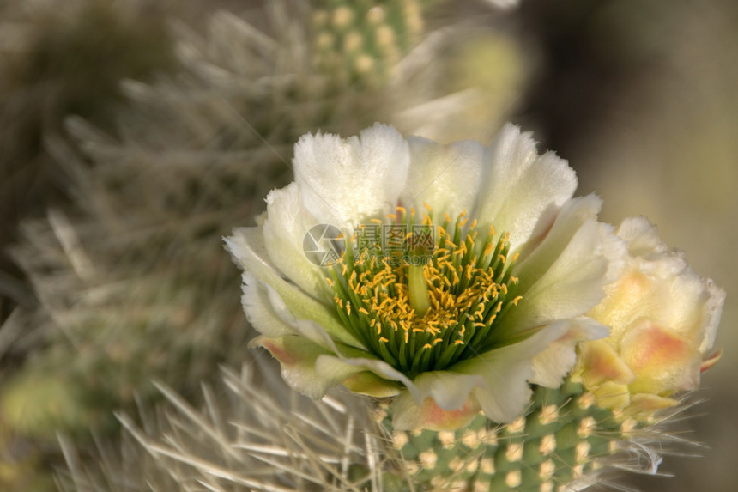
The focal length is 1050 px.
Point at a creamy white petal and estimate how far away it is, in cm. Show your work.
Position in the image: (565, 270)
Edges: (505, 338), (598, 199)
Size in the image = √((598 − 505)² + (338 − 199)²) = 167 px
Actual size ≈ 2.4 cm
Distance = focal length × actual size ÷ size in the image = 1050 × 2.4 ÷ 167 = 15.1 cm
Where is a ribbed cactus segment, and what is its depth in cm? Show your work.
Position in the image: (515, 446)
Edges: (400, 466), (628, 425)
Size in the image = √((628 − 400)² + (466 − 425)²) = 232 px
Actual size ≈ 3.7 cm
Distance = focal length × actual size ÷ size in the image = 1050 × 3.7 ÷ 232 = 16.7 cm
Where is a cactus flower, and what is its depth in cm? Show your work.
Position in the image: (428, 271)
Edges: (236, 261), (613, 278)
Size in the image = √((613 − 236)² + (278 − 261)²) = 377 px
Actual size ≈ 5.8 cm
Distance = focal length × actual size ÷ size in the image = 1050 × 5.8 ÷ 377 = 16.2 cm
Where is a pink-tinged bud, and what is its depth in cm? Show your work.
Position in the image: (651, 327)
Edges: (632, 413), (655, 227)
Size in the image = √((655 − 632)² + (413 − 227)²) = 187 px
Actual size ≈ 2.8 cm
Distance = focal length × actual size ÷ size in the image = 1050 × 2.8 ÷ 187 = 15.7 cm
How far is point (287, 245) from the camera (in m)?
0.160
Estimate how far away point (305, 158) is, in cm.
16.3
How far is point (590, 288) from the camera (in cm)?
14.7
